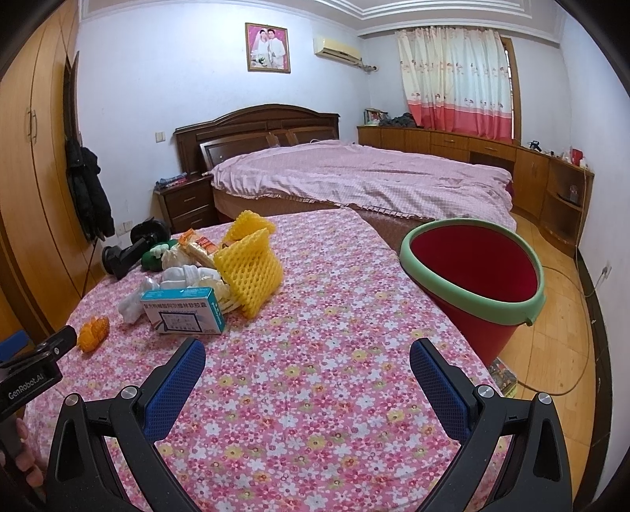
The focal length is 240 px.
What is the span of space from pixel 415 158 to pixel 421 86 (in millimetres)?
1790

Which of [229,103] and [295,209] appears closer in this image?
[295,209]

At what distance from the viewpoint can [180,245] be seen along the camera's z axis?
0.322 meters

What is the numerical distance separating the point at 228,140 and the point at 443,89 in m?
2.721

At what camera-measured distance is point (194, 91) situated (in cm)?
155.3

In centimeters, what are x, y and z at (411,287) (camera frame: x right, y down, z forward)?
(12.0, 2.1, 27.0)

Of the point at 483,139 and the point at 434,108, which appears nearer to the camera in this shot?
the point at 483,139

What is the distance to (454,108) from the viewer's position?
7.308 feet

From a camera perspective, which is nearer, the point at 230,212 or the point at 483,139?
the point at 230,212

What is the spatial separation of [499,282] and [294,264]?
1.230 feet

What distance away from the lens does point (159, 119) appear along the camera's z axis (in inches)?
57.63

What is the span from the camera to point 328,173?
1.316 m

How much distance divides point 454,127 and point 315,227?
10.611 ft

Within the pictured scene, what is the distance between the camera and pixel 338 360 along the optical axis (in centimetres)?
20.2

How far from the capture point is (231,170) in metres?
1.666

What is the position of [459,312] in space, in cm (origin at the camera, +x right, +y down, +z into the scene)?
(16.6, 4.7, 23.0)

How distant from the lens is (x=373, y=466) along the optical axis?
11.7cm

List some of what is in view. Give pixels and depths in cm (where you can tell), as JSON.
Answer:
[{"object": "framed portrait", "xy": [268, 46]}, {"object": "air conditioner", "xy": [337, 46]}, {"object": "dark headboard", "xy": [256, 125], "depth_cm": 208.6}]
